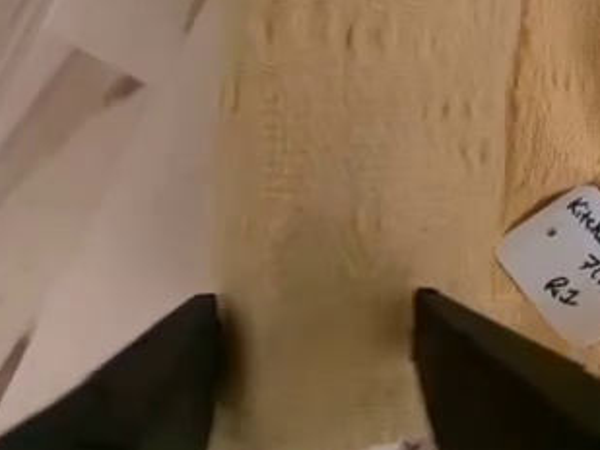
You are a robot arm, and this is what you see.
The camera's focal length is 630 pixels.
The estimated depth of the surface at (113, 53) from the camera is 8 in.
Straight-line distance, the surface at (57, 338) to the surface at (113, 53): 4 in.
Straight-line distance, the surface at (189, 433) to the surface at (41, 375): 6 in.
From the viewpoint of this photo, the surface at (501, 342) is 3 in away.
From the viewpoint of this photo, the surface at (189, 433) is 3 in away.
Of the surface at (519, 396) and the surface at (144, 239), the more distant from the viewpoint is the surface at (144, 239).
